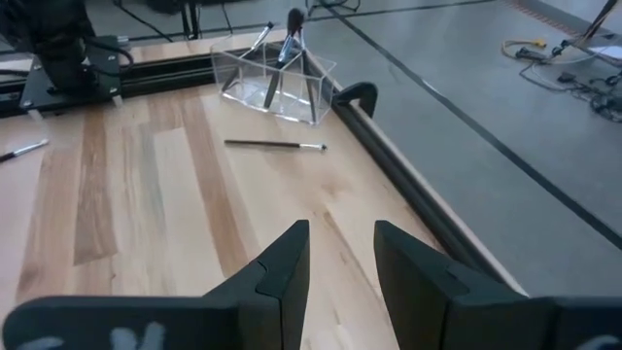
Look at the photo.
Query: How far do you reckon point (594, 17) is from point (113, 228) in m? Answer in JSON.
Result: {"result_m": 4.43}
Query: How far do you reckon point (431, 52) is from point (424, 157) in m? Answer in JSON.
Result: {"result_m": 1.38}
Query: How far do you reckon point (454, 160) is from point (398, 54) in m? Answer in JSON.
Result: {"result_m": 1.26}
Query: I need to know if point (431, 52) is closer than 5m to the camera. Answer in JSON.
Result: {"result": true}
Query: Does point (113, 228) appear deeper in the image than point (398, 54)? Answer in JSON.
Result: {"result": false}
Query: Camera-to-point (454, 160) range in m? Answer in JSON.
Result: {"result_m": 1.72}
Query: What's the depth to point (593, 188) in m? Answer in JSON.
Result: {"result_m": 1.63}
Query: Quick one: depth of point (594, 17) in m? Answer in JSON.
Result: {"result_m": 3.12}
